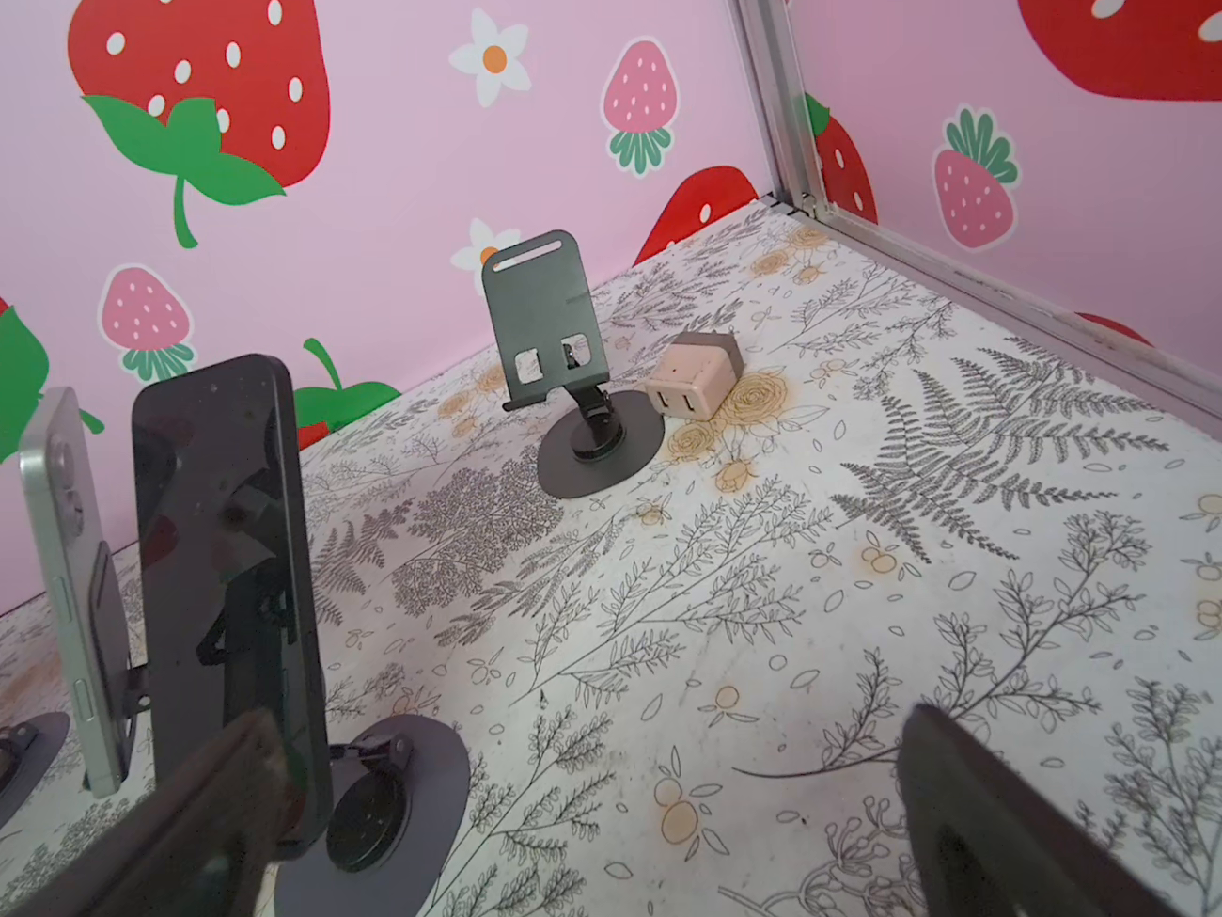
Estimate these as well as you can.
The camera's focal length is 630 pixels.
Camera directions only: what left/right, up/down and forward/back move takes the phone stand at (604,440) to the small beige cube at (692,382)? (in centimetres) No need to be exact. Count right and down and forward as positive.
[5, -3, -3]
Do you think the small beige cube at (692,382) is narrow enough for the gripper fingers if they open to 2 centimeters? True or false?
false
